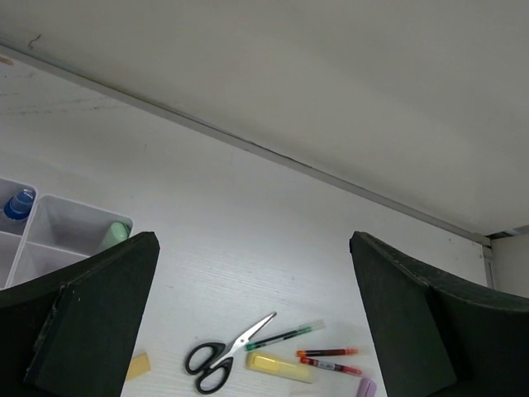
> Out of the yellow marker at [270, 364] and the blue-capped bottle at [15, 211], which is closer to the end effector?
The blue-capped bottle
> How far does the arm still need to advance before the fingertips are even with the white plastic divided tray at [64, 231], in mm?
Around 141 mm
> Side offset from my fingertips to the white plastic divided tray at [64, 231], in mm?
243 mm left
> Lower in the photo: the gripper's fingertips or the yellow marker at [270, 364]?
The yellow marker at [270, 364]
